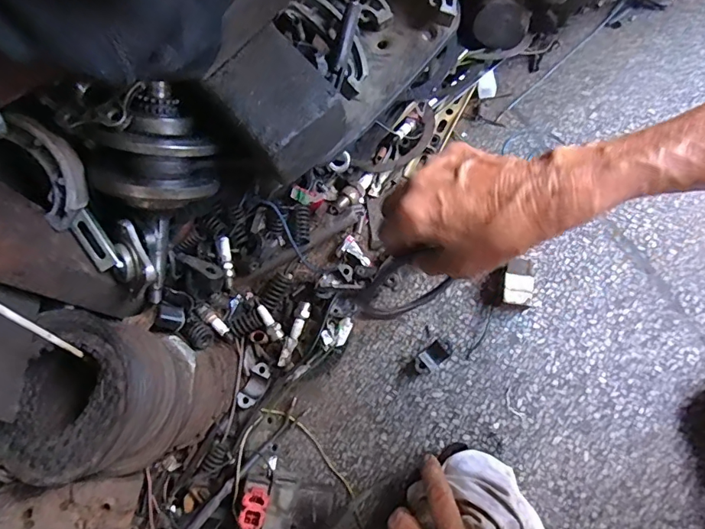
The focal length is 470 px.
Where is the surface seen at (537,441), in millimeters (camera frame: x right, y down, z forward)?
(171, 164, 434)

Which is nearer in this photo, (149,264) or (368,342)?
(149,264)

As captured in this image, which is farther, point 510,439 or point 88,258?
point 510,439

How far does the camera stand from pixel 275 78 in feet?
1.147

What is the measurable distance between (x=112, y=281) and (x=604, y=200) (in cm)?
37.1

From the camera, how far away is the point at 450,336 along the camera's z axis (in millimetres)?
465

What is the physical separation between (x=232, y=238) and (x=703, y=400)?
0.474 m

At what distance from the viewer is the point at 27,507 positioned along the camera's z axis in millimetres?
367

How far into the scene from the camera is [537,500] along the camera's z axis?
0.421 meters

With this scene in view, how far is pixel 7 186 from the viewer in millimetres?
329

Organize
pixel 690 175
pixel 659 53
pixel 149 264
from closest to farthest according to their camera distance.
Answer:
pixel 690 175 → pixel 149 264 → pixel 659 53

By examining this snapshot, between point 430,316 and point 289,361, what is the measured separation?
0.147 meters

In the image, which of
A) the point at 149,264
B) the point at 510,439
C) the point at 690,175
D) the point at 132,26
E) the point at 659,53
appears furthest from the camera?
the point at 659,53

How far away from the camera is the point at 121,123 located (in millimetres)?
356

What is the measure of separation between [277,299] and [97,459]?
213 millimetres

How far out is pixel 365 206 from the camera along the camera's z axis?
1.663 feet

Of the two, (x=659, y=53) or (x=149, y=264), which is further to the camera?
(x=659, y=53)

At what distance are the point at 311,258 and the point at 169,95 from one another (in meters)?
0.210

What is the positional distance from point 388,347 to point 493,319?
10.8cm

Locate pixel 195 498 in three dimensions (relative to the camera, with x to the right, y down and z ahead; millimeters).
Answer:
(-142, 212, 423)

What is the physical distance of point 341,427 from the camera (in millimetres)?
449

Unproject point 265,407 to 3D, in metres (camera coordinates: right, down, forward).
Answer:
(-0.085, 0.140, 0.456)

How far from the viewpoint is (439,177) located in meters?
0.292
